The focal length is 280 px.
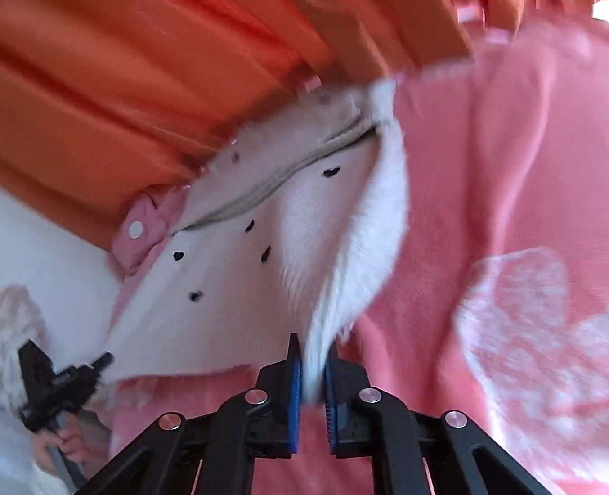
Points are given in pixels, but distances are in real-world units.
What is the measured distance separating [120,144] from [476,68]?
0.703m

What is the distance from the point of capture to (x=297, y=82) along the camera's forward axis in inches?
19.66

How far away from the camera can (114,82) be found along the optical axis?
378 millimetres

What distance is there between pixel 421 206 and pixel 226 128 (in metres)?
0.491

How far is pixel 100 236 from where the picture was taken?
2.315 feet

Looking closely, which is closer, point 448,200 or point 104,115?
point 448,200

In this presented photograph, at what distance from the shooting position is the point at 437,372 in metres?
0.165

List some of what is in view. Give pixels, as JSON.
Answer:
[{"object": "garment", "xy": [265, 259]}]

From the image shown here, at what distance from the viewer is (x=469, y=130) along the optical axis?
251 mm

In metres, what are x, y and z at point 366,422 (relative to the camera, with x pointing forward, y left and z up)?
(0.068, -0.018, -0.051)

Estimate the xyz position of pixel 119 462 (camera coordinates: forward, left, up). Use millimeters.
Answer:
(43, 50, -54)

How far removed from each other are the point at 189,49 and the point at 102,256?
70.0 centimetres

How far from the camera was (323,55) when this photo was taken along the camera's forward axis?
399 millimetres

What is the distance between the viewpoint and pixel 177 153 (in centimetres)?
59.7

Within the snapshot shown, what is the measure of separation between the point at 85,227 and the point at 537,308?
0.994 meters

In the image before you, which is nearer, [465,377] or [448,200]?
[465,377]

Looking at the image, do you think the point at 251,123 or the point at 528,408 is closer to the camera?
the point at 528,408

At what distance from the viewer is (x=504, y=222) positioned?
0.187 metres
